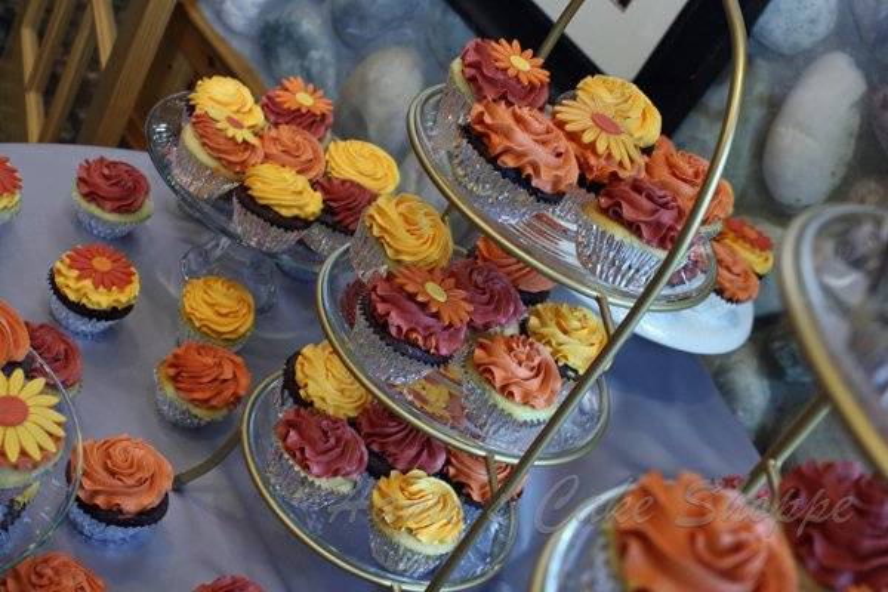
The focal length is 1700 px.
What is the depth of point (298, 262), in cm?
132.6
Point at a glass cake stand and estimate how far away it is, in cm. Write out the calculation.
Pixel: (450, 379)
Edges: (320, 317), (577, 456)
Size in pixels = √((577 − 320)² + (456 − 317)²) = 292 px
Actual size ≈ 18.6 cm
Depth = focal length × actual size ÷ size in pixels = 1700 × 18.6 ÷ 292 = 108.3 cm
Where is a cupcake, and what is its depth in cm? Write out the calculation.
Pixel: (512, 160)
Edges: (462, 128), (566, 193)
Size in pixels = √((566 − 462)² + (193 − 128)²) = 123 px
Actual size ≈ 7.6 cm
Depth = focal length × actual size ÷ size in pixels = 1700 × 7.6 ÷ 123 = 105.0 cm
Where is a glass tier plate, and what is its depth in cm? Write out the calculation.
Pixel: (537, 228)
Edges: (407, 128), (683, 308)
Size in pixels = √((683 − 407)² + (308 − 128)²) = 330 px
Actual size ≈ 20.1 cm
Depth = focal length × actual size ÷ size in pixels = 1700 × 20.1 ÷ 330 = 103.5 cm
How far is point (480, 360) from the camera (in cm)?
109.6
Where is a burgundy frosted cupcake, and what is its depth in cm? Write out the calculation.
Pixel: (315, 458)
Edges: (283, 415), (347, 498)
Size in pixels = √((347 − 283)² + (498 − 415)²) = 105 px
Actual size ≈ 6.8 cm
Depth = focal length × actual size ÷ size in pixels = 1700 × 6.8 ÷ 105 = 110.1 cm
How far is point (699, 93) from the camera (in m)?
1.426
